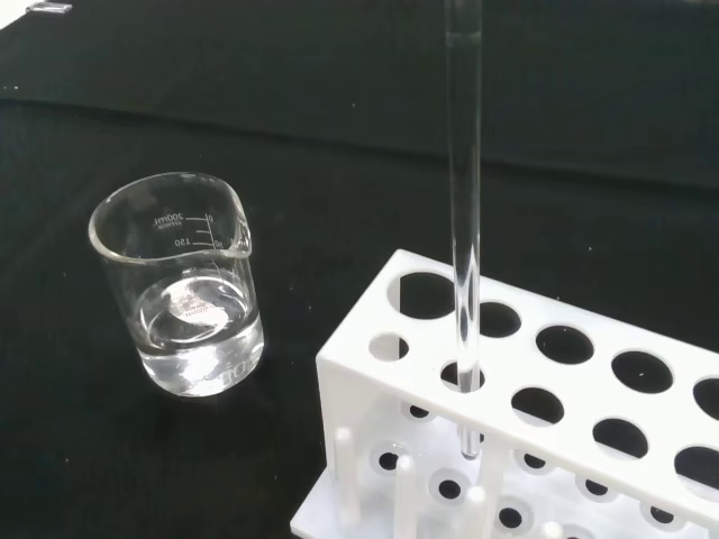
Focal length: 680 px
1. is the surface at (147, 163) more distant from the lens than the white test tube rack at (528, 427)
yes
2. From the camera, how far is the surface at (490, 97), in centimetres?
58.0 cm
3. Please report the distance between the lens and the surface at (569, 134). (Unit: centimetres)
53.5 cm
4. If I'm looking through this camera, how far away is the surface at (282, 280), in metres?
0.424 m
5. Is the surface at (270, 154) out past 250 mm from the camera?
yes
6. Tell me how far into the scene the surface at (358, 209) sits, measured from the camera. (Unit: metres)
0.474 m
